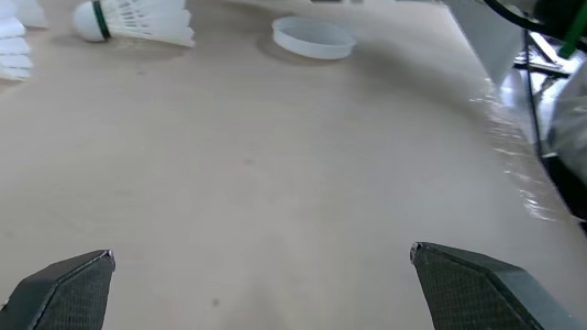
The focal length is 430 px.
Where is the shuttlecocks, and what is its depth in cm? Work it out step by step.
Pixel: (140, 14)
Opposite edges: (80, 4), (186, 4)
Size in pixels = 186 - 80 = 106 px
Physical size ≈ 7.1 cm
Distance = focal length × physical size / size in pixels = 430 × 7.1 / 106 = 28.8 cm
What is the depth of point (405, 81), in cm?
31.6
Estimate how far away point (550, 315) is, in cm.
6.4
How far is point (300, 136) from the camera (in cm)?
23.8
